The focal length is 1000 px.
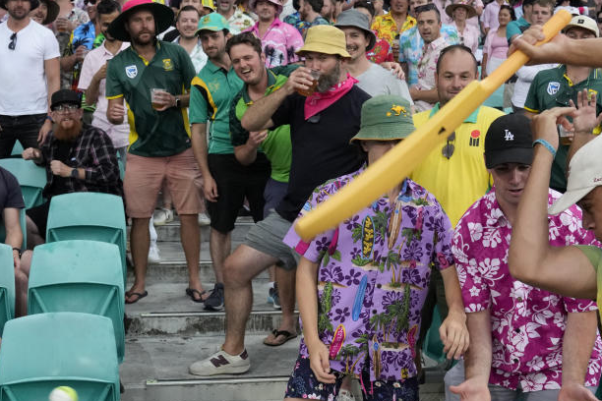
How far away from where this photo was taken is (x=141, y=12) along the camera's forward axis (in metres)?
7.37

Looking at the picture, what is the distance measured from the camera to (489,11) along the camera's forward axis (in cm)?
1696

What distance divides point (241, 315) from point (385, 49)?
14.5 ft

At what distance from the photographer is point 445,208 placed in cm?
510

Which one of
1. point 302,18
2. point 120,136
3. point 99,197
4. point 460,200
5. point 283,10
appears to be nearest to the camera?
point 460,200

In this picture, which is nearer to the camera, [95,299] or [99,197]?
[95,299]

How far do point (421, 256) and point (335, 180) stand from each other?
1.65 ft

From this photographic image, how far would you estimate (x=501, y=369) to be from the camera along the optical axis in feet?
13.1

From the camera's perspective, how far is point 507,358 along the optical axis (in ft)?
13.0

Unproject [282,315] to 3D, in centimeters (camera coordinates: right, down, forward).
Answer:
(-12, 76, 663)

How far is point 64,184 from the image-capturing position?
7.58 meters

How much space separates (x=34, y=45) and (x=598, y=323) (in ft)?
19.3

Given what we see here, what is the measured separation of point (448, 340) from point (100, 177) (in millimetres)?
4196

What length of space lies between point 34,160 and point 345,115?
11.3ft

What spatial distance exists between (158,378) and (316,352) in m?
2.14

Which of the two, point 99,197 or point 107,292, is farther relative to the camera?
point 99,197

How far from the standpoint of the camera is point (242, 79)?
644 cm

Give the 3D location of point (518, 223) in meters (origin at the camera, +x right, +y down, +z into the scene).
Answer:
(0.59, 0.06, 2.68)

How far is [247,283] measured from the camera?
6022mm

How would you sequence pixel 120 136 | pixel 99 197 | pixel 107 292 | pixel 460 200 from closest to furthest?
pixel 460 200, pixel 107 292, pixel 99 197, pixel 120 136

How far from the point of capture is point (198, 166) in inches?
281

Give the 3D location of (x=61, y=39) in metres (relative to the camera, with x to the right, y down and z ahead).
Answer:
(-2.57, -1.73, 11.01)
